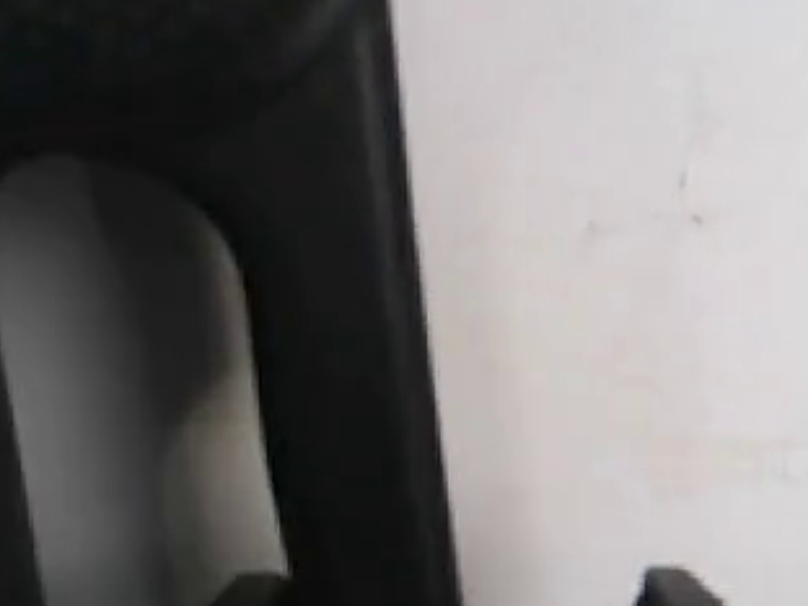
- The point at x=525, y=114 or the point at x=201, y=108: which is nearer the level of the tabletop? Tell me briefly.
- It's the point at x=525, y=114.
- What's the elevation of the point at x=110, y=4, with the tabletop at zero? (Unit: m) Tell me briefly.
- It's 0.058 metres up.
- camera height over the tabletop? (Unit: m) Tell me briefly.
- It's 0.131 metres up.
